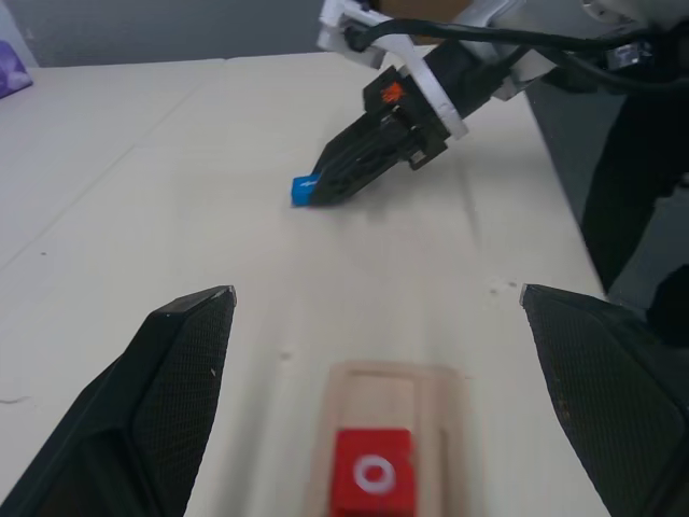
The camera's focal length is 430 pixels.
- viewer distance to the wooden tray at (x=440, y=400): 19.8 centimetres
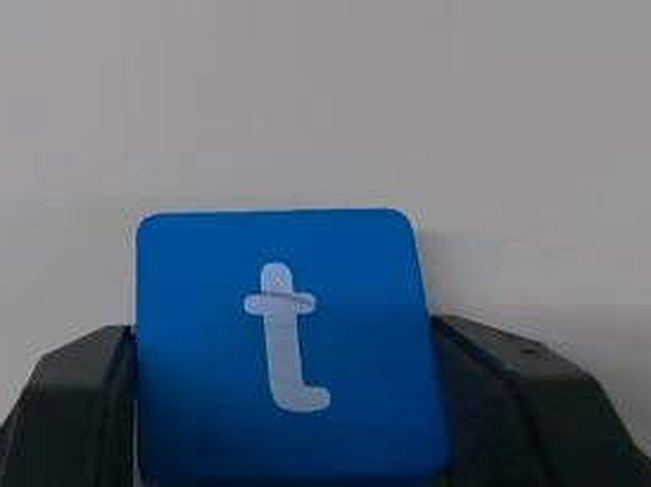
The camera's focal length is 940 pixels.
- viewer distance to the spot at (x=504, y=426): 7.8 centimetres
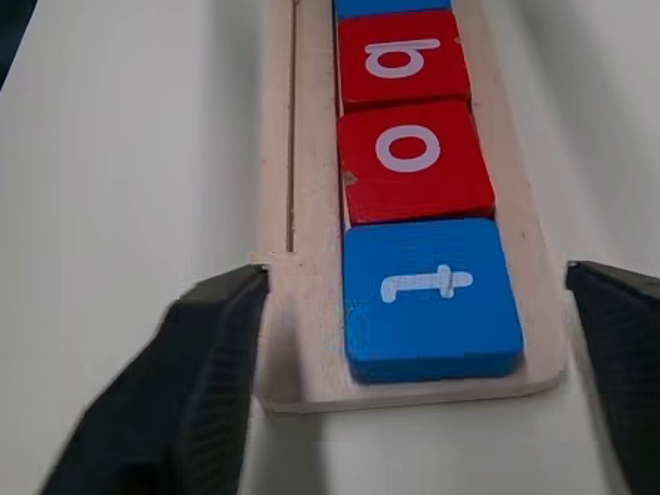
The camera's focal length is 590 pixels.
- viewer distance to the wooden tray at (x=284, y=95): 15.3 centimetres
